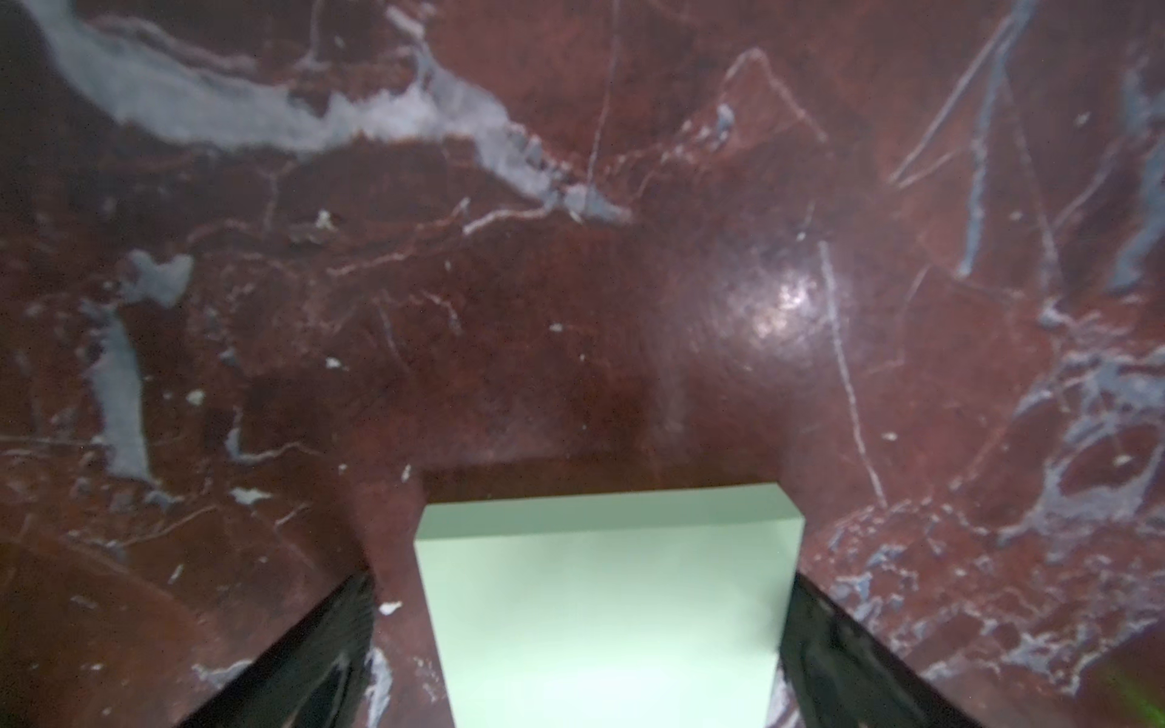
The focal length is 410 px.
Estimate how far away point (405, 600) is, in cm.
9.9
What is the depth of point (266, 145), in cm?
6.5
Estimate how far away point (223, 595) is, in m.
0.097
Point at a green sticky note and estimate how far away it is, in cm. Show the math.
Location: (608, 608)
Endpoints: (428, 606), (787, 606)
Size in pixels = 787 - 428 = 359 px
Real size ≈ 7.7 cm
Distance from the camera = focal length × real size / size in pixels = 410 × 7.7 / 359 = 8.8 cm
